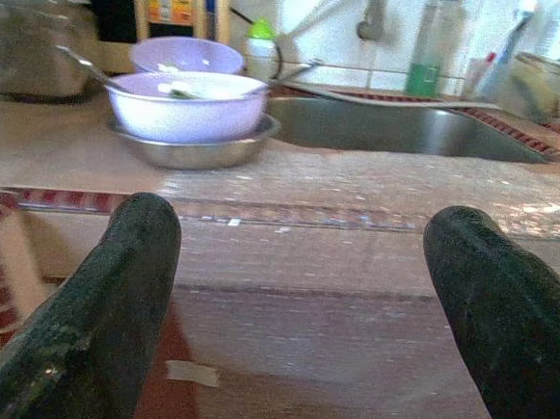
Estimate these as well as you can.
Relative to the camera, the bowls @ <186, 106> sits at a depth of 31 cm.
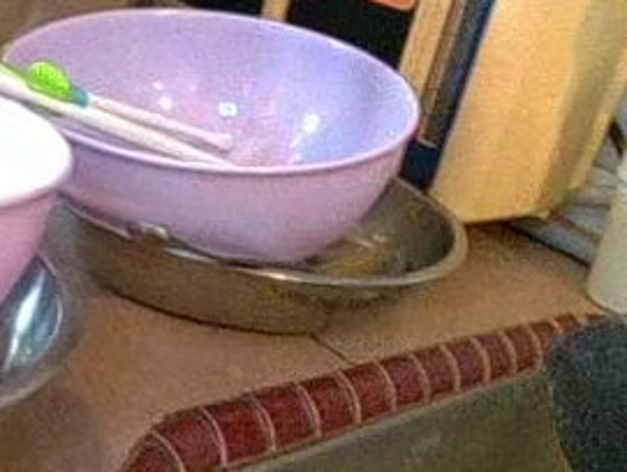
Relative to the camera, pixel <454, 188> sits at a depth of 41 cm.
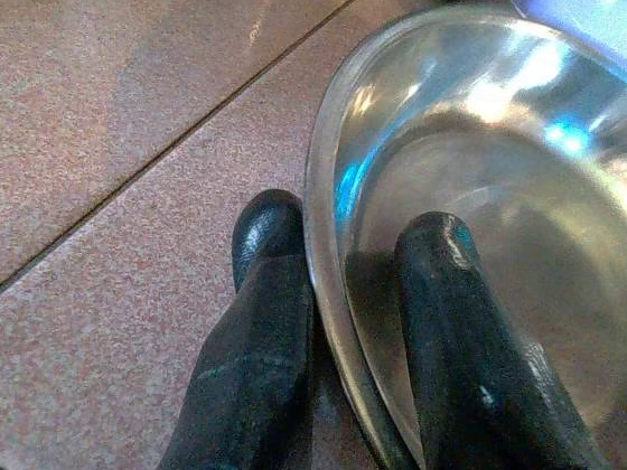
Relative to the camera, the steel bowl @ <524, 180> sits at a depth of 15 cm.
